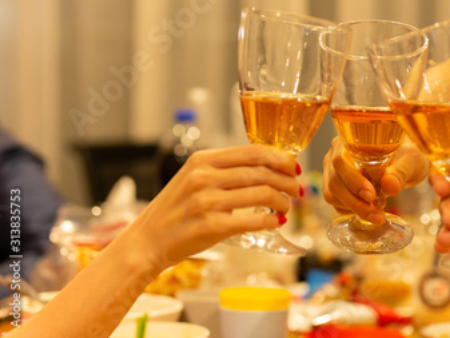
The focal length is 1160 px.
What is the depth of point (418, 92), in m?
1.304
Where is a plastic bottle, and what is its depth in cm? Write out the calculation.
Location: (178, 144)
Edges: (160, 187), (191, 108)
Span in the image = √((191 - 160)² + (187 - 108)²) = 85 px
Actual span ≈ 18.3 cm
Distance = focal length × actual span / span in the image = 1160 × 18.3 / 85 = 249.7 cm
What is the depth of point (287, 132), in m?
1.314
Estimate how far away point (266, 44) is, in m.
1.322
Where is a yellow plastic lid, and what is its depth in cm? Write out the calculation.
Location: (255, 298)
Edges: (220, 298), (290, 298)
Span in the image = 290 - 220 = 70 px
Actual span ≈ 8.8 cm
Distance = focal length × actual span / span in the image = 1160 × 8.8 / 70 = 145.8 cm
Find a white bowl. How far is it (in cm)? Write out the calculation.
Location: (155, 307)
Edges: (127, 313), (182, 306)
Span in the image = √((182 - 127)² + (313 - 306)²) = 55 px
Actual span ≈ 7.4 cm
Distance = focal length × actual span / span in the image = 1160 × 7.4 / 55 = 156.1 cm
